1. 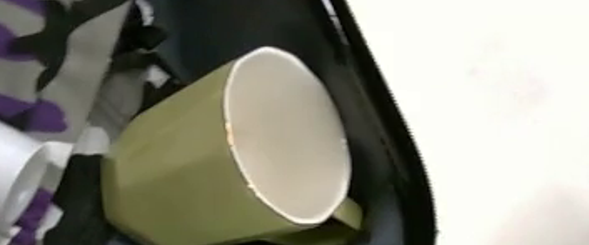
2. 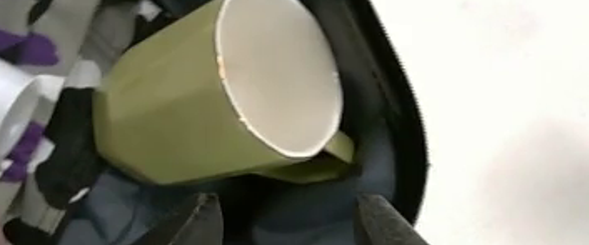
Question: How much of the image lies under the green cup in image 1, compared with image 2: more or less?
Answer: Less.

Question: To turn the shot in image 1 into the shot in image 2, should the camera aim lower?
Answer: Yes.

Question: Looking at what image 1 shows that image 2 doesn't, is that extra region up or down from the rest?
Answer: Up.

